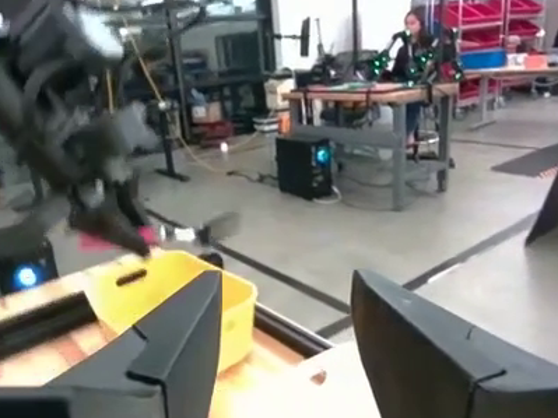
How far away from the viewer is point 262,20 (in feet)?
17.143

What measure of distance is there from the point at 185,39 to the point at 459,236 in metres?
3.588

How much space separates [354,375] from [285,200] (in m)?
3.366

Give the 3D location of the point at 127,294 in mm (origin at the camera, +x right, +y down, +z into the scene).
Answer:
(-208, 117, 610)

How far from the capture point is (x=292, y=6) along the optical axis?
194.67 inches

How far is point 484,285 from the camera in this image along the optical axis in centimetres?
226.8

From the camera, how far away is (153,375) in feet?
0.192

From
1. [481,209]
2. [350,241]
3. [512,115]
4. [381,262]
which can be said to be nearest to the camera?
[381,262]

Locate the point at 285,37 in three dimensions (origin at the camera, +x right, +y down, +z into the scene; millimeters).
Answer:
(65, -1747, 4633)

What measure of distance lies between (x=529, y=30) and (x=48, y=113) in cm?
659.4

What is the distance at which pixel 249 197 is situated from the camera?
3.928 meters

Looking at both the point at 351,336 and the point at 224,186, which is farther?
the point at 224,186

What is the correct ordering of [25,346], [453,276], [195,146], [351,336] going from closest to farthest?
1. [25,346]
2. [351,336]
3. [453,276]
4. [195,146]

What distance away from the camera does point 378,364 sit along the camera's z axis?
92mm

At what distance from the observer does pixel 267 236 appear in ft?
10.139

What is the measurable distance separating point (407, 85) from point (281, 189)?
132.1cm

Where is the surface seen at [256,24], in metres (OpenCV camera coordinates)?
(-0.264, -2.127, 5.236)

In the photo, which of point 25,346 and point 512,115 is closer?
point 25,346

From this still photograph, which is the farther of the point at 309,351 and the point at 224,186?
the point at 224,186

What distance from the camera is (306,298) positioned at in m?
2.289

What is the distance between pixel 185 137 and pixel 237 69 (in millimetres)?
1006

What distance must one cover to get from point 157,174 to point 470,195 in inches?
119.40

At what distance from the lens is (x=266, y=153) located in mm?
5211
